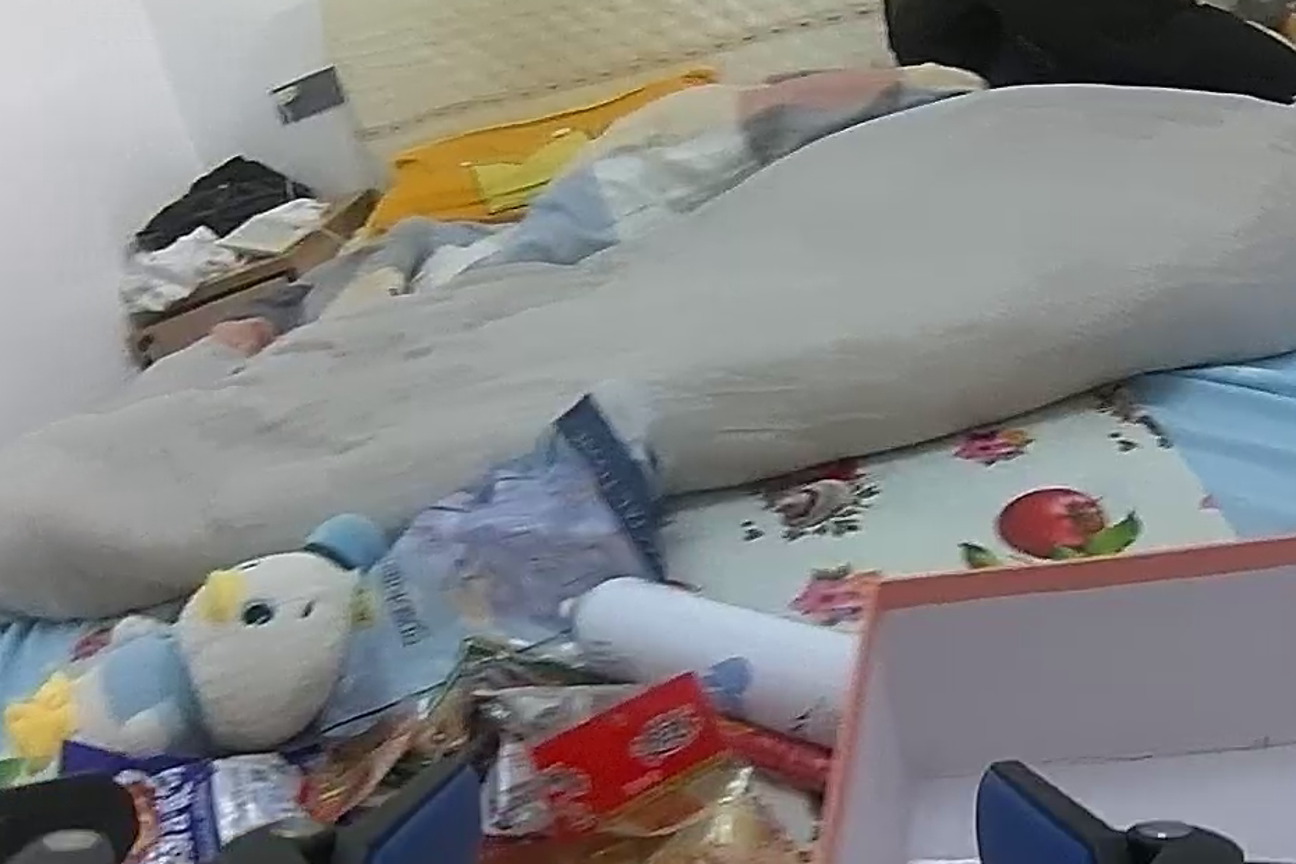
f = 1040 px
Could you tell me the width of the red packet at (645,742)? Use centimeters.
Something like 4.4 centimeters.

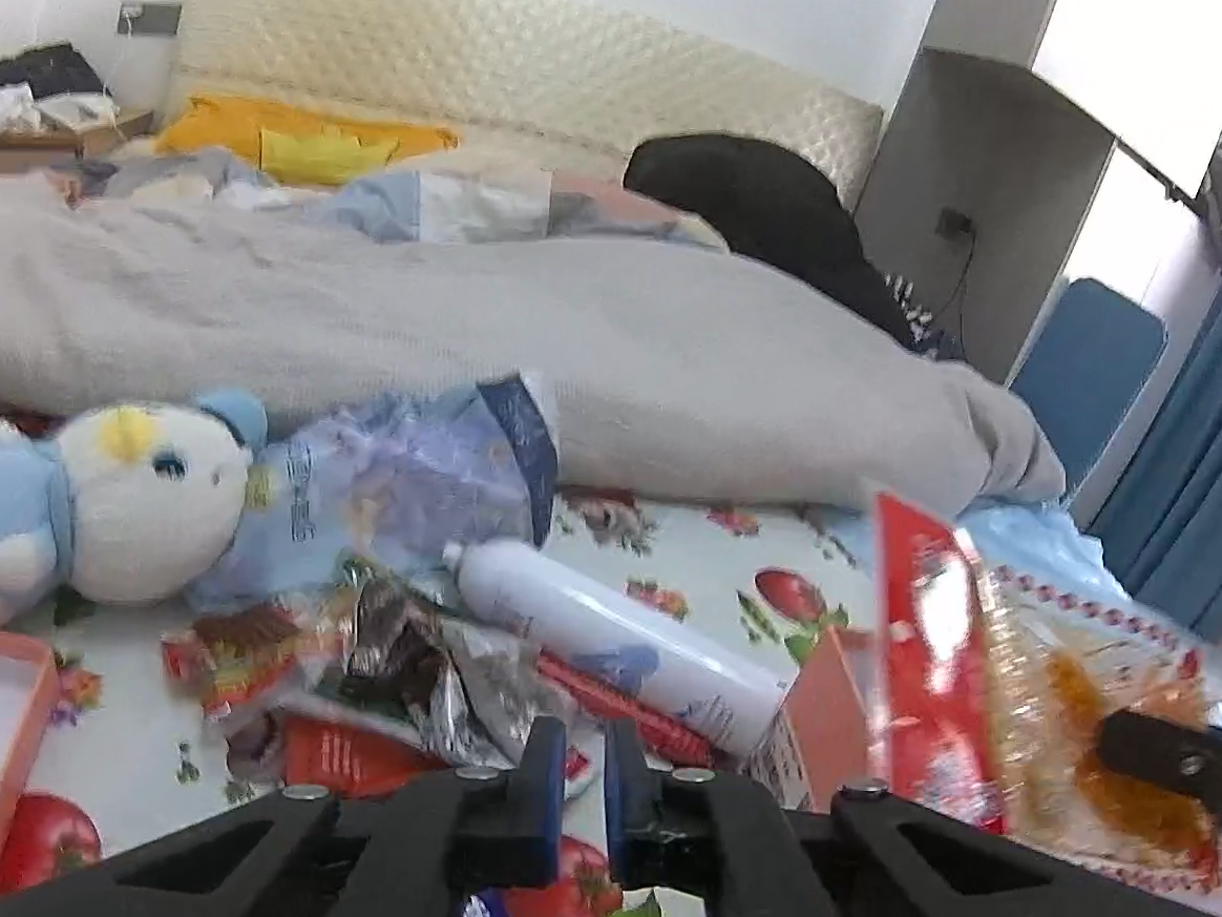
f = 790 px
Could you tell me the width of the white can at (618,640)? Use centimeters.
Something like 5.2 centimeters.

